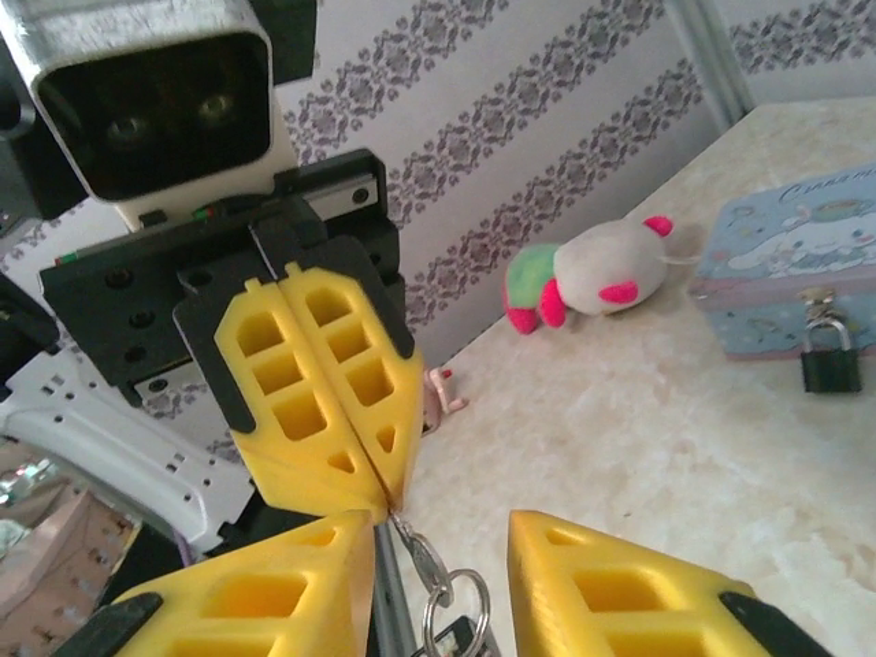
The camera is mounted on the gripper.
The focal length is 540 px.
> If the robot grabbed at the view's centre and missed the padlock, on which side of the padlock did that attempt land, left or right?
left
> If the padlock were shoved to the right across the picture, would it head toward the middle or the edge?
the edge
